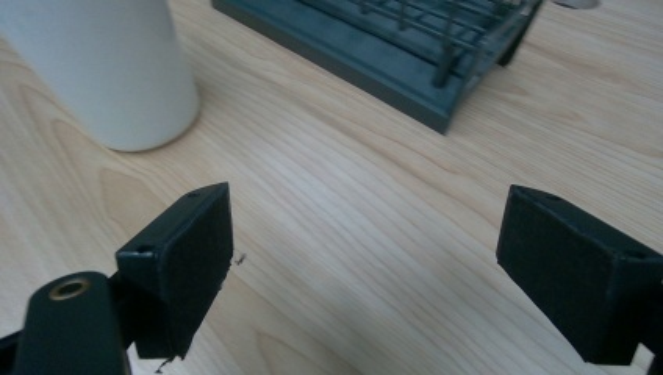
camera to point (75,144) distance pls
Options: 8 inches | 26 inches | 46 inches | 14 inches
8 inches
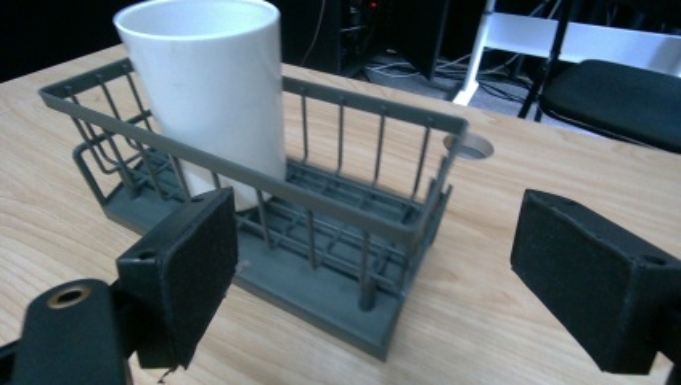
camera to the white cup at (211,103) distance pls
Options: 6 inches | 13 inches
6 inches
